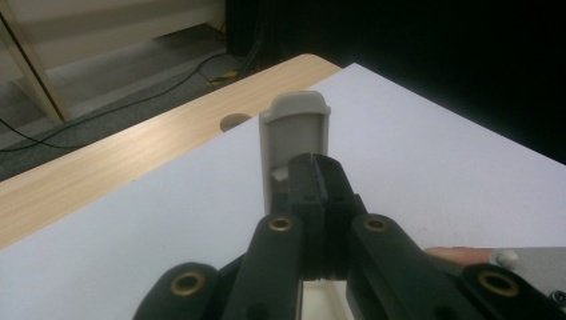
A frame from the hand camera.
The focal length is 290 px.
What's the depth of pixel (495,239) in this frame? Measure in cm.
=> Around 28.7 cm
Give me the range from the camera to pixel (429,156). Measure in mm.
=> Around 363 mm
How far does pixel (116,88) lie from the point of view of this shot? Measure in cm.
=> Around 151.4 cm
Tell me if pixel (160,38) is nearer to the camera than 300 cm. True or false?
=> True
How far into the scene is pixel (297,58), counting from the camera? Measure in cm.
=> Around 54.8 cm
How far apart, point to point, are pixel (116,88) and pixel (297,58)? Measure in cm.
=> Around 133.4 cm
